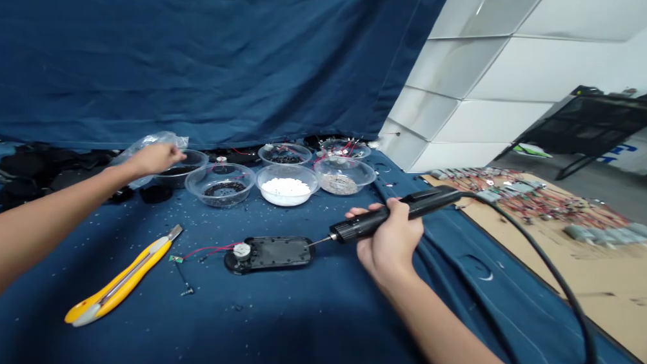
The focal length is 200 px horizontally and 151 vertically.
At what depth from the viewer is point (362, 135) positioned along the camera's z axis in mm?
661

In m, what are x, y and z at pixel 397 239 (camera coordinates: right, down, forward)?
(0.083, 0.088, 0.265)

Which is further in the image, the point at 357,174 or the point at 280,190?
the point at 357,174

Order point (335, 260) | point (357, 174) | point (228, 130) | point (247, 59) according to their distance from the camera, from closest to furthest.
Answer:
point (335, 260) → point (247, 59) → point (228, 130) → point (357, 174)

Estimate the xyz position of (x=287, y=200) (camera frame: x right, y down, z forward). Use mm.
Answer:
(-77, 52, 422)

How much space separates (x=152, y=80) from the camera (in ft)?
1.22

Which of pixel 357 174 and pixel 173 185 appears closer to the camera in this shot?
pixel 173 185

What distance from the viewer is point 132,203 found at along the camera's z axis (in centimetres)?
34.7

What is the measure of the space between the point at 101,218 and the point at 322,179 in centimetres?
46.9

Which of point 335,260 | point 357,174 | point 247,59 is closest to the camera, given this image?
point 335,260

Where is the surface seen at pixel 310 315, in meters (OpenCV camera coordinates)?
(-0.019, 0.228, 0.274)

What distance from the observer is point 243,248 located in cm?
28.2

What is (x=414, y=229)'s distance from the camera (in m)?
0.28

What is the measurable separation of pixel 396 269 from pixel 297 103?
19.49 inches

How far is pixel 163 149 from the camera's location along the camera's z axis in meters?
0.33

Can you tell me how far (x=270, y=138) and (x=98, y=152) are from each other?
1.549 ft

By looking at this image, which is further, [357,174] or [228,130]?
[357,174]

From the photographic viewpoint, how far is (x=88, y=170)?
0.33 meters

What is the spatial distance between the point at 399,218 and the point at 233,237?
0.27m

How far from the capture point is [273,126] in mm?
539

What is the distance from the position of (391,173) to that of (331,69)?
1.266 feet

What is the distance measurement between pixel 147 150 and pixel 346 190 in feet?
1.40

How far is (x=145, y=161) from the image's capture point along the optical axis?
28.9 cm
